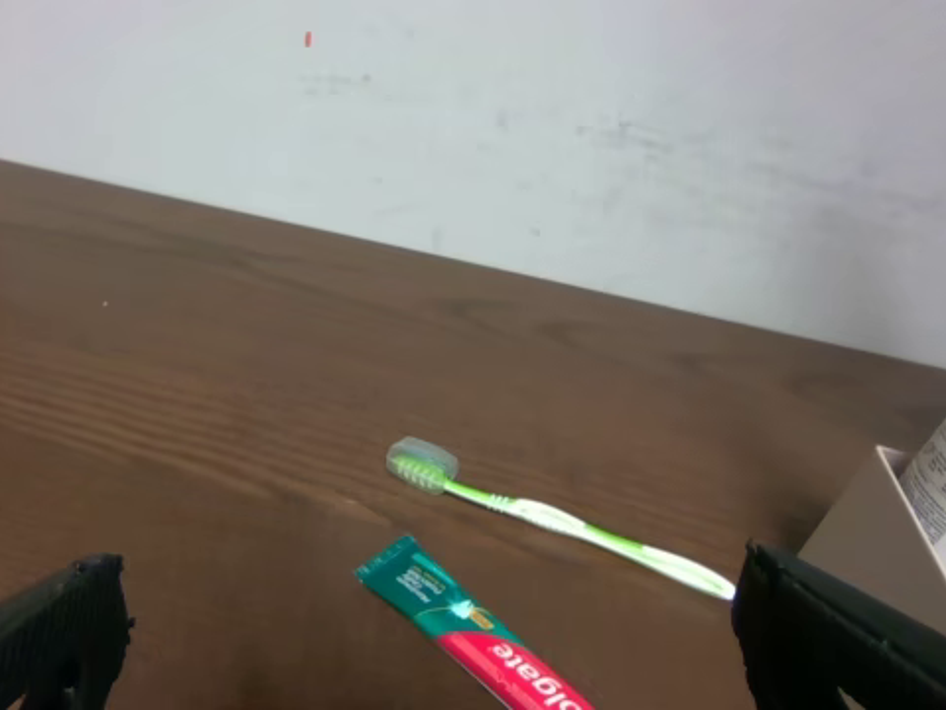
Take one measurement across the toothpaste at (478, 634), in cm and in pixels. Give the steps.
Actual size ≈ 2.2 cm
Opposite edges: (456, 658), (494, 618)
Size in pixels = √((494 − 456)² + (658 − 618)²) = 55 px
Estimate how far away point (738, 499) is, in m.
0.389
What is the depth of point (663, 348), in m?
0.544
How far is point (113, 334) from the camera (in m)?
0.427
